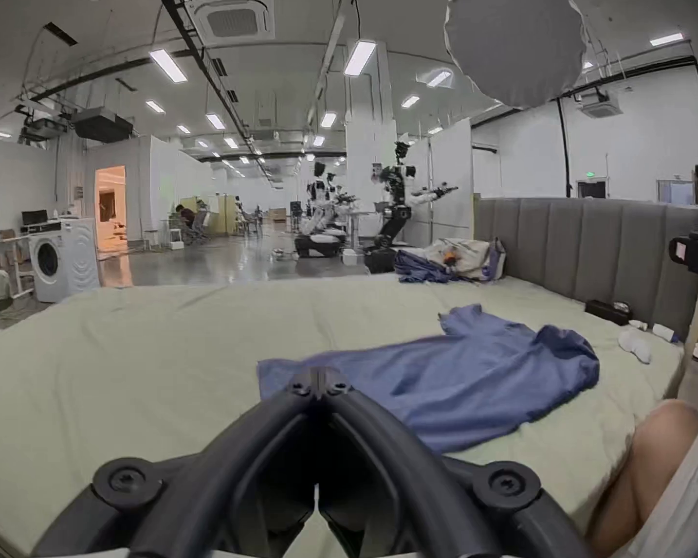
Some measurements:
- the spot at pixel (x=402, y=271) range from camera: 4.1 feet.
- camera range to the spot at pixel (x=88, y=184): 15.6 feet.
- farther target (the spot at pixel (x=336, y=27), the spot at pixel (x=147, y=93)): The spot at pixel (x=147, y=93).
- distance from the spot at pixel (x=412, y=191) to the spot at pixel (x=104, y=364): 9.4 feet.
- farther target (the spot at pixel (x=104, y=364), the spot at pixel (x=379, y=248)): The spot at pixel (x=379, y=248).
